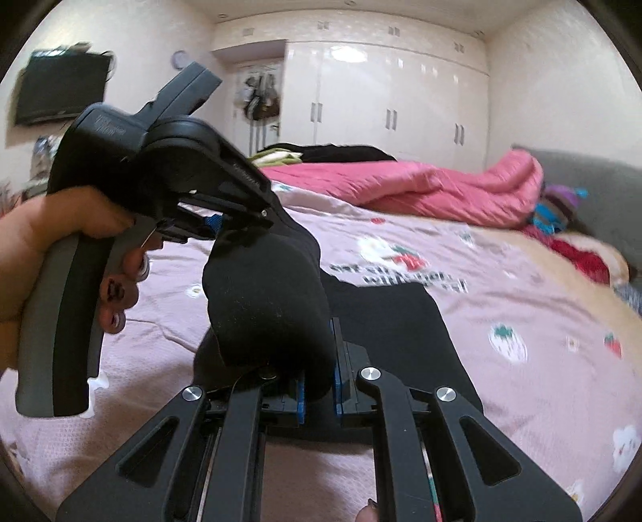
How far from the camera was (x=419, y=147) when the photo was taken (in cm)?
230.8

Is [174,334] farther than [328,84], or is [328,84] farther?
[328,84]

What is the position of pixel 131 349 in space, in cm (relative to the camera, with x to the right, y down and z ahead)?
(-19.8, 9.1, 19.2)

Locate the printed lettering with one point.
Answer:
(397, 277)

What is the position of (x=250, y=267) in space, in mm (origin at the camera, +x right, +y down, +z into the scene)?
(-29, 2, 100)

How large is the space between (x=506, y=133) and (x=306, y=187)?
246.6cm

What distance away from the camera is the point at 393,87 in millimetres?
2055

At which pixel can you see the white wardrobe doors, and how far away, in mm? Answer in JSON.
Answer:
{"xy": [384, 104], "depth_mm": 2159}

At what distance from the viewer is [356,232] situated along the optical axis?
22.75 inches

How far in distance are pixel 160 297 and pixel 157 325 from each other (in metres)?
0.060

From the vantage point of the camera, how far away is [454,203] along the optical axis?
0.903m

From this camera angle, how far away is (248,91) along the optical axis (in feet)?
8.664

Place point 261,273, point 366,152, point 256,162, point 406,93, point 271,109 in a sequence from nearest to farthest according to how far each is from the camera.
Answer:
1. point 261,273
2. point 366,152
3. point 256,162
4. point 406,93
5. point 271,109

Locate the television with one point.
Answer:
(60, 92)

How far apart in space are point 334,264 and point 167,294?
0.274m

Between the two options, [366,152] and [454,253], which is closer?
[454,253]

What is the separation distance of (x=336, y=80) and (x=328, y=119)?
0.478m

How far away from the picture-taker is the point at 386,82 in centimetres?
204.3

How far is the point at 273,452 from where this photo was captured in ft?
0.424

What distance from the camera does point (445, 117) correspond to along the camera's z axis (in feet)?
6.886
